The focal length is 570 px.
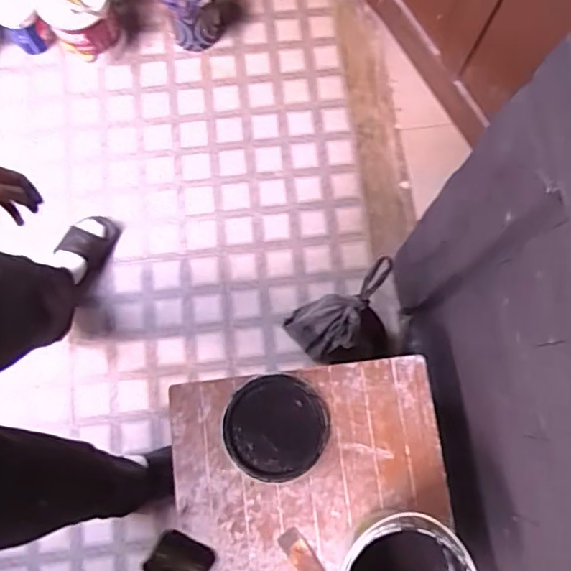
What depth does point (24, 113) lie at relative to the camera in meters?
1.590

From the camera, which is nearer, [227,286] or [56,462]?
[56,462]

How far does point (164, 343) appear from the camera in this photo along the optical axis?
146.9cm

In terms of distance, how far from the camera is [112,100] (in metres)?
1.621

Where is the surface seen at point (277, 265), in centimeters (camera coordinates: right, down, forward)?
(-2.1, -5.4, 152.2)

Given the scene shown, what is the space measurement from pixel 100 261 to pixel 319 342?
0.617m

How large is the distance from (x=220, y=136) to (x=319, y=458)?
980mm

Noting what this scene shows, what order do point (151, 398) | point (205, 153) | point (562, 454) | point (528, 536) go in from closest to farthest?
point (562, 454)
point (528, 536)
point (151, 398)
point (205, 153)

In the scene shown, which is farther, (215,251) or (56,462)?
(215,251)

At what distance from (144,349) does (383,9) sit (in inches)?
47.01

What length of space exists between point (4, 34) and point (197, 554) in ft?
4.993

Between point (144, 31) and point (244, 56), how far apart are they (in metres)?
0.300

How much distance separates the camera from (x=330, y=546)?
0.931 metres

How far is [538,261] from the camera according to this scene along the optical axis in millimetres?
742

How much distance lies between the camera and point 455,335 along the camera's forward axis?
1.176m

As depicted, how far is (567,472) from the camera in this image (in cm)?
73.2

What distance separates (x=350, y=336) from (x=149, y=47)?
1079mm

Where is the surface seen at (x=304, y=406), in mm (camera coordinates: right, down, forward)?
(32, 208, 975)

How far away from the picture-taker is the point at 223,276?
1.513 m

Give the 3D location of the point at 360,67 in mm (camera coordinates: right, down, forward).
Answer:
(222, -645, 1671)

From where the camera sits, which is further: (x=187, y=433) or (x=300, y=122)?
(x=300, y=122)

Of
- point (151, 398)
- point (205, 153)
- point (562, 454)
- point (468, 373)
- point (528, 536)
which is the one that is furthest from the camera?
point (205, 153)

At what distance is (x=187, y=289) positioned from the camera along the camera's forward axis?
150.3 cm
